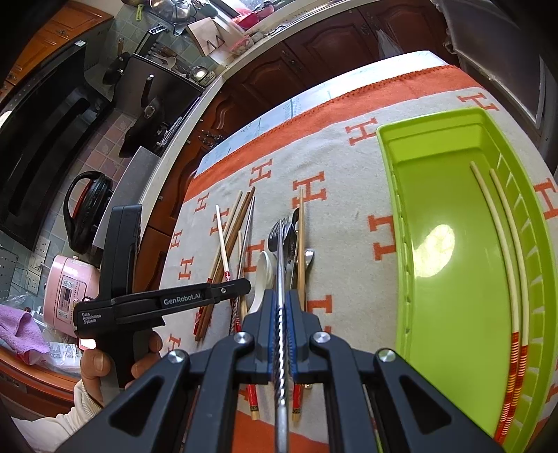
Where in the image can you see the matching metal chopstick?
(280, 251)

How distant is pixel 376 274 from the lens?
165 mm

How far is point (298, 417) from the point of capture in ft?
0.477

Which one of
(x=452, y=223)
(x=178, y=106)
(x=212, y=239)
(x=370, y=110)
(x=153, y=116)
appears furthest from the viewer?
(x=178, y=106)

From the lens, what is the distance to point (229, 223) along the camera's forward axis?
0.328 meters

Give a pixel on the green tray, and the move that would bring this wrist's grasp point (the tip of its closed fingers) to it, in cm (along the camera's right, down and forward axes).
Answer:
[436, 195], offset (13.8, -7.6, 2.0)

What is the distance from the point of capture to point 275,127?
1.224 ft

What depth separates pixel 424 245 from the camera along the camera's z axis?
0.144 metres

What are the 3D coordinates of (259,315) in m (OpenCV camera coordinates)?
(-0.010, 0.036, 0.097)

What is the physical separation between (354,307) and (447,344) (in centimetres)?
8.7

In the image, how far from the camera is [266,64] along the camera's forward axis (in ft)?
2.378

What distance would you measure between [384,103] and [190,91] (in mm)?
959

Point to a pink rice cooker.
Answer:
[66,289]

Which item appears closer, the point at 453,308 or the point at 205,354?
the point at 205,354

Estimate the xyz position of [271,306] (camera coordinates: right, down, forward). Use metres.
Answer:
(-0.004, 0.033, 0.103)

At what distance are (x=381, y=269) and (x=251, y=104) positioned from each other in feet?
3.593

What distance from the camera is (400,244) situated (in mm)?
118

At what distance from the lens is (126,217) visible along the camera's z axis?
145 mm

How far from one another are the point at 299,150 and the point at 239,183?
0.128 meters

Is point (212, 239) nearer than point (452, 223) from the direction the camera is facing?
No
